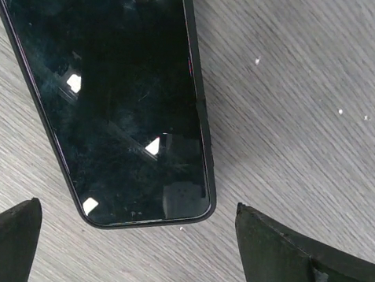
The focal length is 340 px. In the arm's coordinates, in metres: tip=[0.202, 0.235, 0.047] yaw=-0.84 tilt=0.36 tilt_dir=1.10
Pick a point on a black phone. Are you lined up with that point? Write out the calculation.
Black phone: pixel (110, 99)
Going straight down, the gripper lands at: (143, 180)
Error right in the image: about -0.014 m
Error up in the image: about 0.041 m
Image right, in the arm's axes = (cos(yaw), sin(yaw)) = (cos(-0.84), sin(-0.84)) = (0.667, -0.745)
Image up, in the arm's axes = (-sin(yaw), cos(yaw)) = (0.745, 0.667)
Move = error right * image right + error up * image up = -0.014 * (0.667, -0.745) + 0.041 * (0.745, 0.667) = (0.021, 0.038) m
Goal = tip + move = (0.202, 0.235) + (0.021, 0.038) = (0.223, 0.273) m
Distance to move = sqrt(0.021^2 + 0.038^2) = 0.043 m
Lined up (within 0.02 m)? 0.043 >= 0.02, so no
